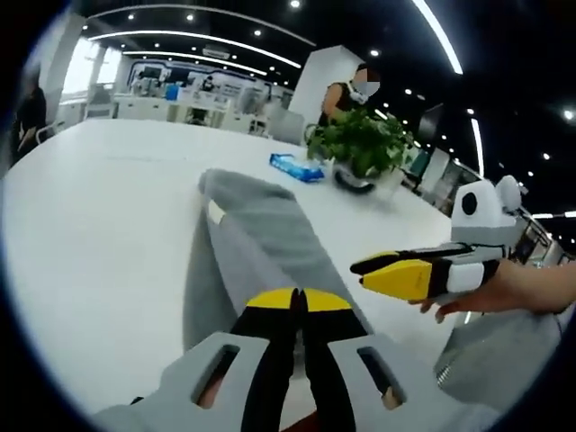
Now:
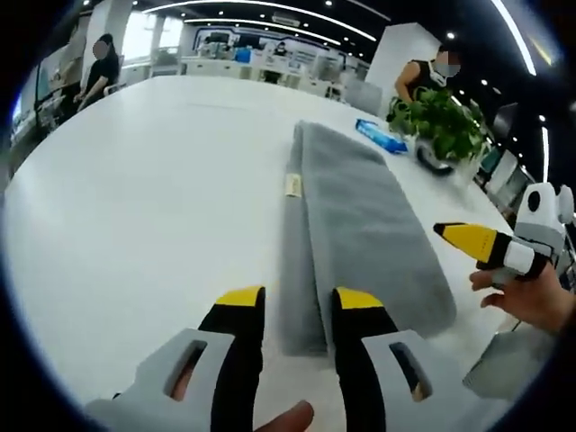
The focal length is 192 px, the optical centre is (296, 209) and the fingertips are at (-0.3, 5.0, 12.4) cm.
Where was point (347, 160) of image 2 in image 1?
[252, 200]
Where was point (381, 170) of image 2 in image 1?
[287, 206]
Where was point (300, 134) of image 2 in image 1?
[203, 183]
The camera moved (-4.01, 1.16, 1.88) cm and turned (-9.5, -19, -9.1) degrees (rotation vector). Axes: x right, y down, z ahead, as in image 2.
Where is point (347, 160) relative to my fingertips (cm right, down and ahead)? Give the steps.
In image 1: (252, 200)
Lens distortion: too large to triangulate
Depth by eye ~ 26.8 cm
Right of the camera ~ 7.6 cm
Down from the camera ~ -7.2 cm
From the fingertips = (right, down, depth) - fingertips = (7.6, -7.2, 26.8) - (-0.3, 5.0, 12.4) = (7.9, -12.2, 14.4) cm
Would closing now pinch that exact spot? no
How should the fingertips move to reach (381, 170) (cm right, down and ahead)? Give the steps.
In image 1: (287, 206)
Lens distortion: too large to triangulate
Depth by eye ~ 28.9 cm
Right of the camera ~ 14.0 cm
Down from the camera ~ -6.4 cm
From the fingertips = (right, down, depth) - fingertips = (14.0, -6.4, 28.9) - (-0.3, 5.0, 12.4) = (14.3, -11.4, 16.5) cm
Would closing now pinch that exact spot? no
